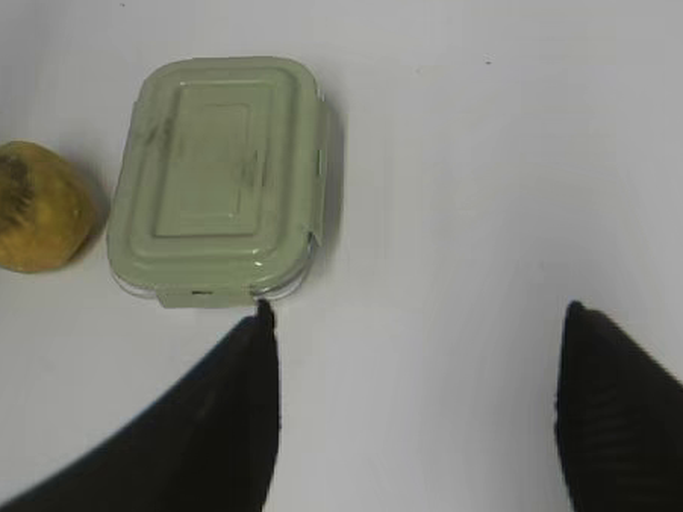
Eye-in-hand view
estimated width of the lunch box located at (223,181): 0.107 m
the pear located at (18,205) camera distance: 0.378 m
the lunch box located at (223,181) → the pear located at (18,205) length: 0.102 m
